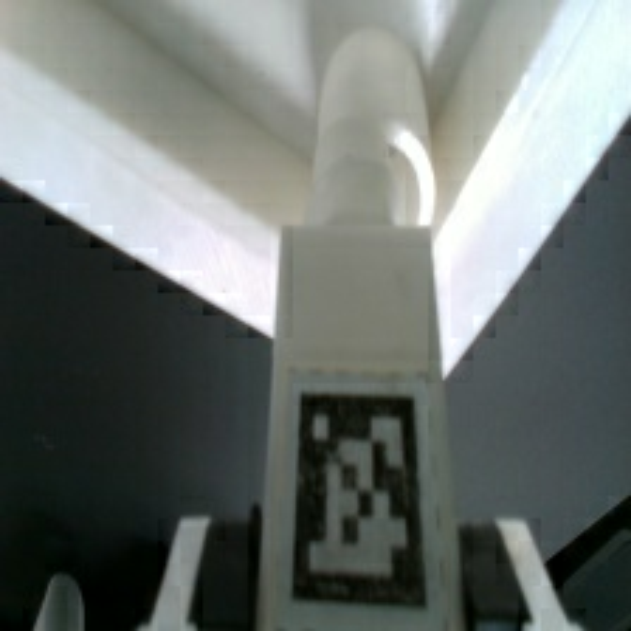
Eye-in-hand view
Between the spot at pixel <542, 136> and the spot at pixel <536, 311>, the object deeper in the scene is the spot at pixel <536, 311>.
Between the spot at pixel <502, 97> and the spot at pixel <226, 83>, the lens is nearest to the spot at pixel <502, 97>.
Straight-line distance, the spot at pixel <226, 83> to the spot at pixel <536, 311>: 130 mm.
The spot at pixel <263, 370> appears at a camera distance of 205 mm.
